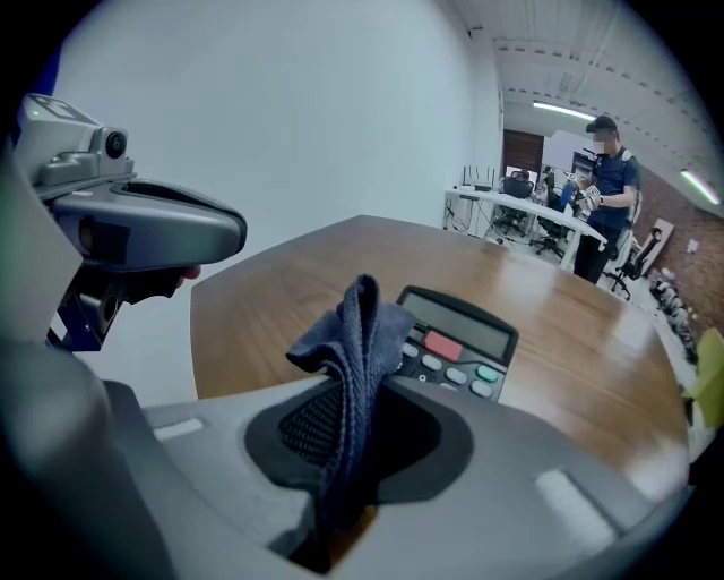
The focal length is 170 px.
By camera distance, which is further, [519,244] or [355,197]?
[519,244]

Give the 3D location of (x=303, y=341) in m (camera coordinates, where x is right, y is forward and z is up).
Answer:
(-0.042, 0.113, -0.038)

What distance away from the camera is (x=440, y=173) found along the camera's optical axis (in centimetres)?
101.9

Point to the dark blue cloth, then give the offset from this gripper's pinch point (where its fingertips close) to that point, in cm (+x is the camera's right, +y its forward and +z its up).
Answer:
(353, 329), offset (0.2, -1.0, 2.9)

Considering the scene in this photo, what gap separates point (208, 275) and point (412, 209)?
99.3 centimetres

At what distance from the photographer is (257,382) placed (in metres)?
0.148

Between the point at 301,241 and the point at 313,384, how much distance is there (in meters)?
0.453

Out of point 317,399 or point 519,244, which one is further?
point 519,244

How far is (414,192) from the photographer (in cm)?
87.6

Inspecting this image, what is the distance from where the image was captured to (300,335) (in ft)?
0.650

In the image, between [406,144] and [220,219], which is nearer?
[220,219]

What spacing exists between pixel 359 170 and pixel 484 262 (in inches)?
21.35

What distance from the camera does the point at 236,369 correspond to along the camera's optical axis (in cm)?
15.9

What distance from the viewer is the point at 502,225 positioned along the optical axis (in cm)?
253.9

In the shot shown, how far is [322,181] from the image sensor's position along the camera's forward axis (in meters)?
0.493

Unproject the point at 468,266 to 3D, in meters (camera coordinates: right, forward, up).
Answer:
(0.201, 0.292, 0.040)

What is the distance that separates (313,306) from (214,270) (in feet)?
1.137

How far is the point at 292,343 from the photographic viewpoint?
0.619ft
